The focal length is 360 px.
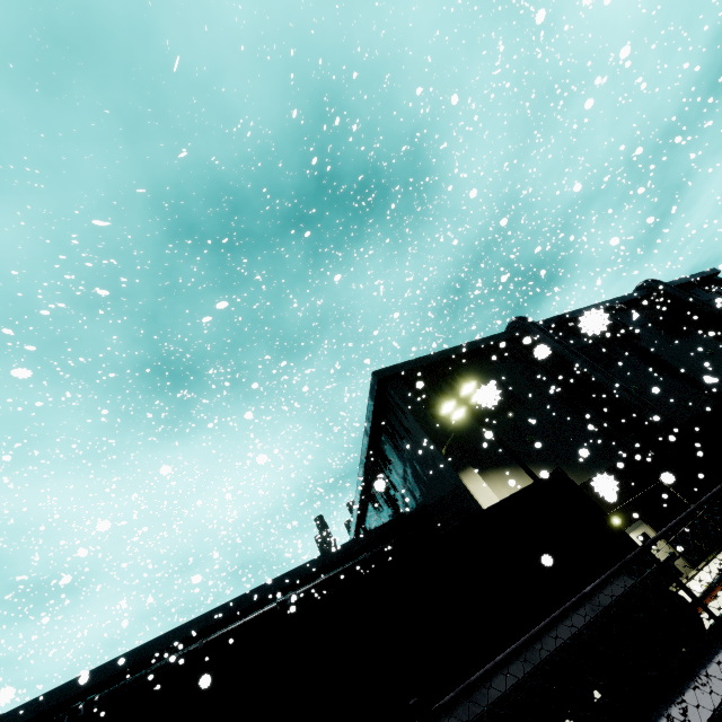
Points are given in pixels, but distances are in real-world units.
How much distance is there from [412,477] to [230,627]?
13133 millimetres

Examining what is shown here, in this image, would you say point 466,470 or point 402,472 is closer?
point 466,470

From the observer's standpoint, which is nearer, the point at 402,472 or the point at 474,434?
the point at 474,434

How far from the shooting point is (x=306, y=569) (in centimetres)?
2272

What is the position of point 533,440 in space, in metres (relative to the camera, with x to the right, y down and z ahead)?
(9.61, 4.44, 20.17)

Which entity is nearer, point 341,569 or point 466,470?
point 466,470

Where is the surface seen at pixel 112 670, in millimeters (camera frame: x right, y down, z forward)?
(-12737, 15856, 18484)

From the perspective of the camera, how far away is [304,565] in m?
22.8

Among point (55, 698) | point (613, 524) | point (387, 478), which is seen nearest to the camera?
point (613, 524)

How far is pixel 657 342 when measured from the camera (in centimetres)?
2883

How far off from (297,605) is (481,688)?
1778 cm

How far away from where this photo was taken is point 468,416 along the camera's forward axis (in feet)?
70.0

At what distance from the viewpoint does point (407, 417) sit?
20.9 meters

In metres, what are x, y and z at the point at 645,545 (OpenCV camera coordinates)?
(2.20, 1.42, 2.79)

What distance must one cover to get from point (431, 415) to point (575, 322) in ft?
56.0

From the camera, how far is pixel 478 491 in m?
17.2

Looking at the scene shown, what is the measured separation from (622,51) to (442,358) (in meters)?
18.7

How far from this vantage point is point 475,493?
1709 centimetres

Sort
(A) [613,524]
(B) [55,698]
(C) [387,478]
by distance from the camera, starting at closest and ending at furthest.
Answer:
1. (A) [613,524]
2. (B) [55,698]
3. (C) [387,478]

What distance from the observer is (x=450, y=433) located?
66.5ft

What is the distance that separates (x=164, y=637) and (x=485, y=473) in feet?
64.0

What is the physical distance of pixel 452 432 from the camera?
2036 centimetres

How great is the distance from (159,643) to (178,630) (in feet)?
3.27
